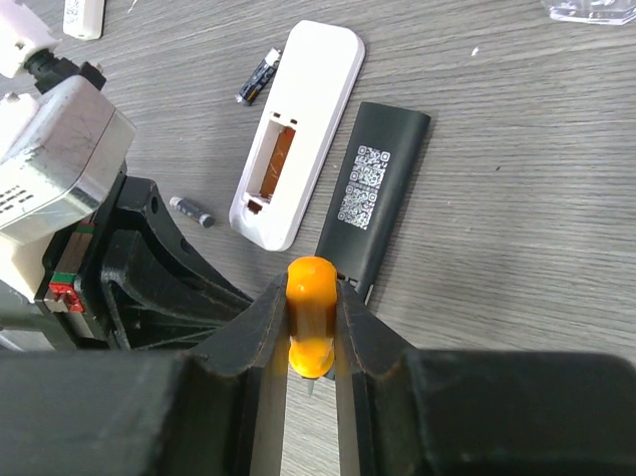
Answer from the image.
What's the depth of the surface at column 45, row 195 in this frame? Measure in centimeters.
=> 10.8 centimetres.
Now determine: the surface at column 165, row 447 or the surface at column 11, row 236, which is farther from the camera?
=> The surface at column 11, row 236.
I'd like the distance from the camera to the surface at column 233, row 454. Measure in centimeters.
=> 5.9 centimetres.
Estimate how far from the lens the surface at column 477, row 327 is. Measure in centimeters.
=> 18.5 centimetres.
Tell me the distance from the viewpoint to the surface at column 509, row 95. Measure in centimeters.
=> 17.7 centimetres.
Check: the surface at column 249, row 455 nearer than 10 centimetres to camera? (Y/N)
=> Y.
